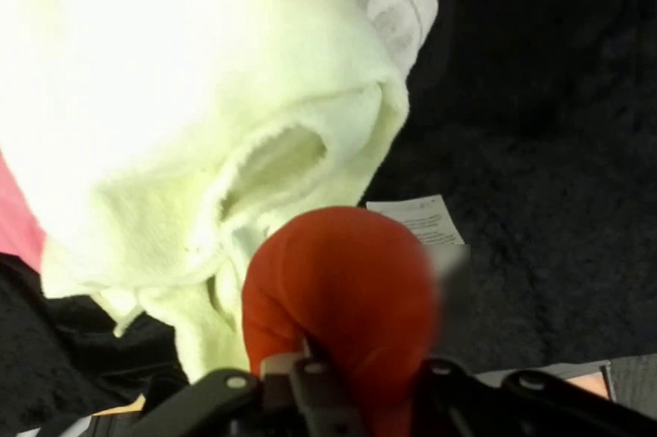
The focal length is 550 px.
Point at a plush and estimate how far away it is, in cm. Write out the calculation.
Pixel: (338, 276)
Opposite edges: (242, 306), (430, 350)
Size in the image = √((430 − 242)² + (350 − 306)²) = 193 px
True size ≈ 5.2 cm
Depth = focal length × true size / size in the image = 550 × 5.2 / 193 = 14.8 cm
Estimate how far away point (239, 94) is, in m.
0.184
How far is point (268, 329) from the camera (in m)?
0.152
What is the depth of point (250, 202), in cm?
20.7
